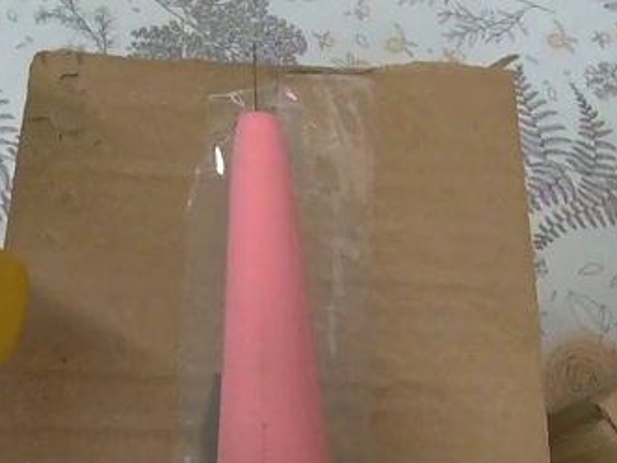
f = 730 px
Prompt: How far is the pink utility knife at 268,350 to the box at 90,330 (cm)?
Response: 9.9cm

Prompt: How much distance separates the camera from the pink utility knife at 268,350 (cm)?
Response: 8.8cm

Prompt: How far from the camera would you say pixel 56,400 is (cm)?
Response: 16.6cm

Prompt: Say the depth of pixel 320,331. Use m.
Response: 0.179m

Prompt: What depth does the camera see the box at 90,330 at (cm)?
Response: 17.3cm

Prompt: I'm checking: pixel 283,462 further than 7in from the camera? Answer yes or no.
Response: no

